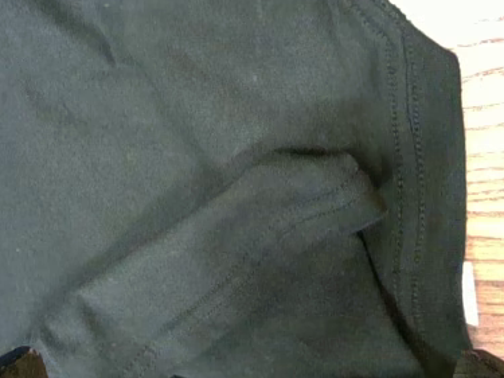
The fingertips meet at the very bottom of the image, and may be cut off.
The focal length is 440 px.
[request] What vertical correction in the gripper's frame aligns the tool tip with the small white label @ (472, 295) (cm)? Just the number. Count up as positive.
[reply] -3.2
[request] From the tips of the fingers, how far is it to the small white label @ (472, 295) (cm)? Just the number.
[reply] 12.1
